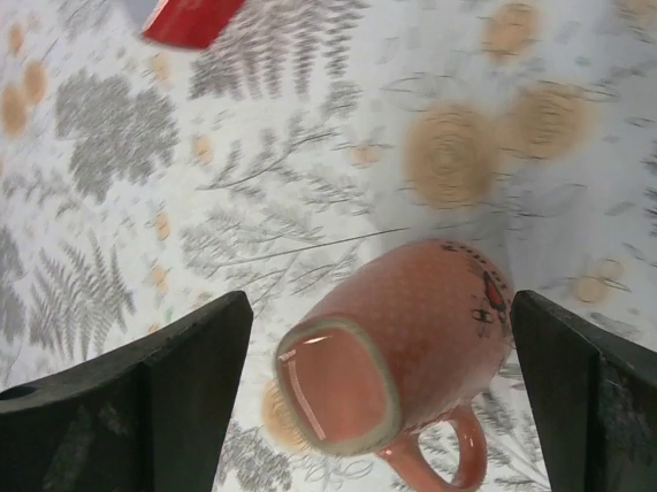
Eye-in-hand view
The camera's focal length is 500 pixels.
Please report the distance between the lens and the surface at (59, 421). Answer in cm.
approx. 6.7 centimetres
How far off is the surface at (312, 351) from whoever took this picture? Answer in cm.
approx. 15.1 centimetres
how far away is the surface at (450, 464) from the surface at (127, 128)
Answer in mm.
approx. 280 millimetres
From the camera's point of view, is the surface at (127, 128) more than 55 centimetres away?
no
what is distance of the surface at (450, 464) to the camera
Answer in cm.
approx. 23.2 centimetres
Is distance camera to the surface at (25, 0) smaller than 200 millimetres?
no
